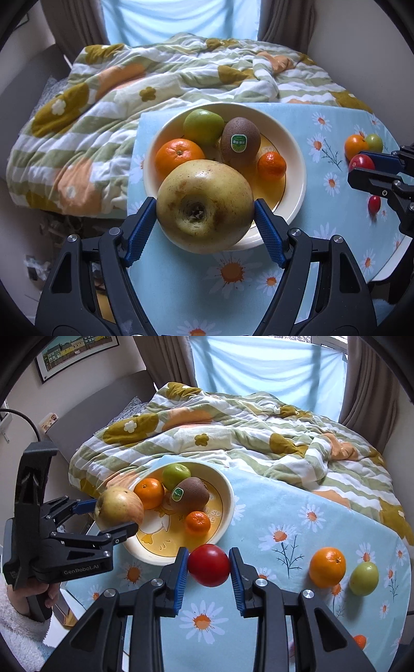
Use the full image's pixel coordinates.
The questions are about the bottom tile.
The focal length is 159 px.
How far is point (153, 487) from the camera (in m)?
0.256
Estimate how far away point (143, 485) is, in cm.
25.6
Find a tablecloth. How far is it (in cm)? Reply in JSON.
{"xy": [297, 522], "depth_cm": 23.3}
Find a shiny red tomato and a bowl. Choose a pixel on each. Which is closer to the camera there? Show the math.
Shiny red tomato: pixel (209, 565), depth: about 10.3 cm
Bowl: pixel (228, 501), depth: about 24.4 cm
Depths: 10.3 < 24.4
Closer: shiny red tomato
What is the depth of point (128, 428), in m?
0.709
